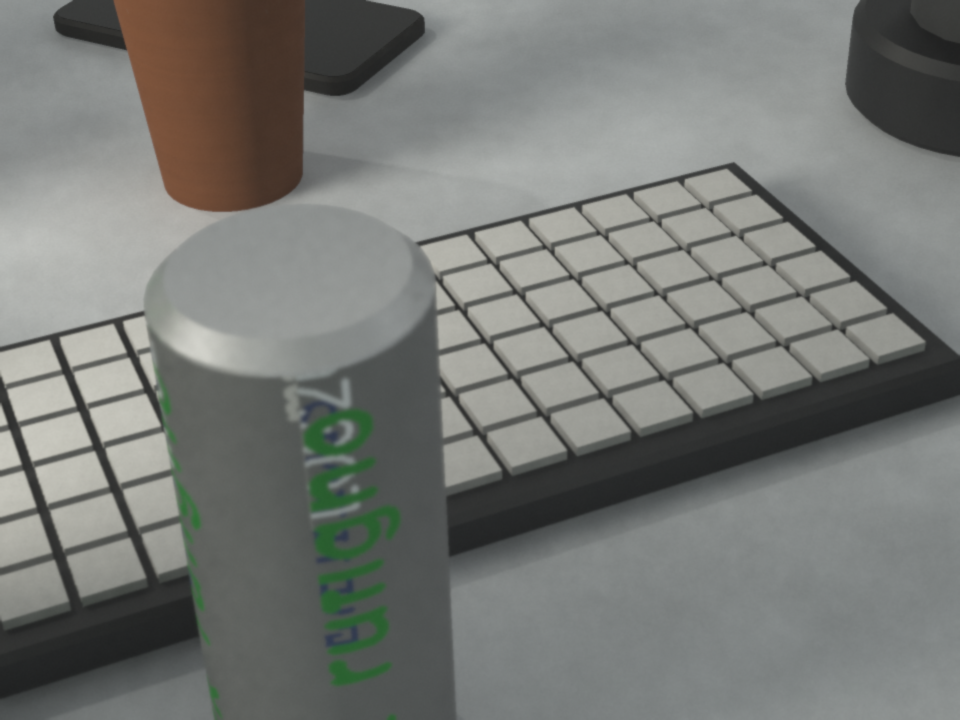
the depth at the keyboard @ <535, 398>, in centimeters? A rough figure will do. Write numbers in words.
forty-seven centimetres

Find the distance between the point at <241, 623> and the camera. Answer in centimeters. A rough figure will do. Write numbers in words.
thirty-three centimetres

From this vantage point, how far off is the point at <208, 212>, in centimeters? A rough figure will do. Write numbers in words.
fifty-eight centimetres

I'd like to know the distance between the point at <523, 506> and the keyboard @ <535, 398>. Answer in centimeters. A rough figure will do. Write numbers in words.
four centimetres

